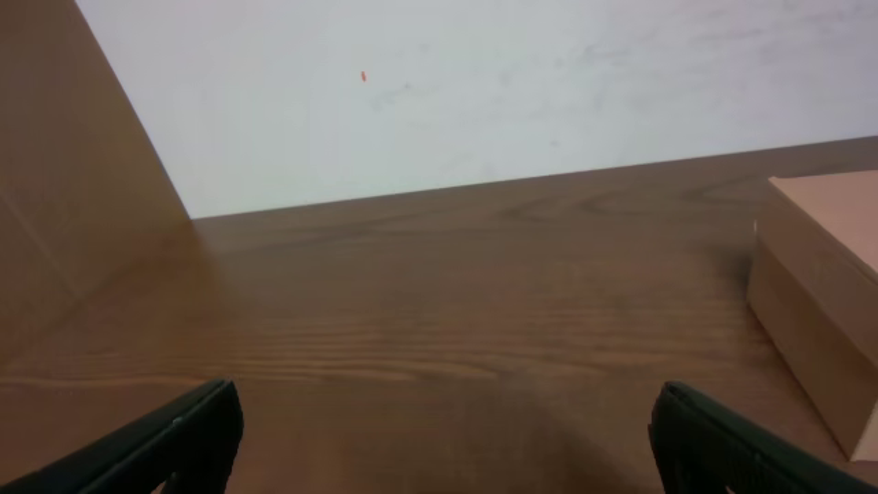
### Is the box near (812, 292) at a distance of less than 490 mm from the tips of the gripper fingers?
Yes

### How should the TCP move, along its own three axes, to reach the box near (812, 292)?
205 mm to the right; 57 mm down; 137 mm forward

